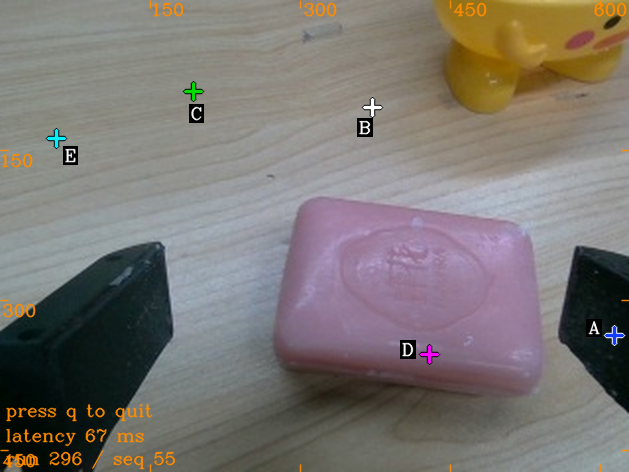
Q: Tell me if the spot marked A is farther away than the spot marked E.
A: No
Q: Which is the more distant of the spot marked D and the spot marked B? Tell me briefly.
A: The spot marked B is further away.
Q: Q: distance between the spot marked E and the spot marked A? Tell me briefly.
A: About 0.202 metres apart.
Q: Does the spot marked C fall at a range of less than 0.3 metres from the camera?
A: Yes
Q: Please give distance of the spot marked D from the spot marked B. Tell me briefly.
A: ~0.120 metres
